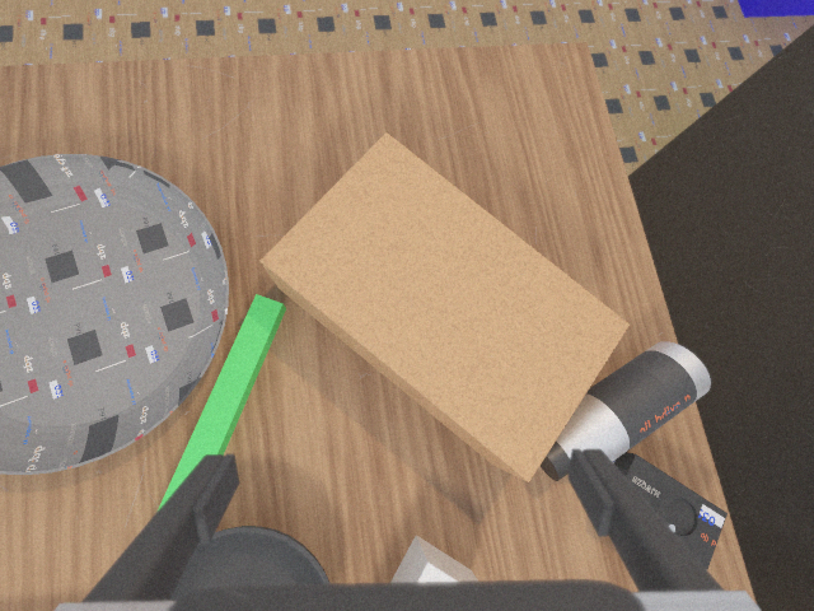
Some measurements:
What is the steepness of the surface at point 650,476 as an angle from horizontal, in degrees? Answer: 0
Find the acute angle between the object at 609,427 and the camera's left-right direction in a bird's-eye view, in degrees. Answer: 30
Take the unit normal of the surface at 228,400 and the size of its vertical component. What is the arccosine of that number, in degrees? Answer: 0
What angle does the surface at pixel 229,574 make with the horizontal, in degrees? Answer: 3
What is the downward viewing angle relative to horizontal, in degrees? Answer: 75
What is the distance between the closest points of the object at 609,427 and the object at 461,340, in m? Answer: 0.008
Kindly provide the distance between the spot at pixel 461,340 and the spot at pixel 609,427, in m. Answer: 0.127
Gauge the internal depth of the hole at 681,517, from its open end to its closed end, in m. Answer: 0.003
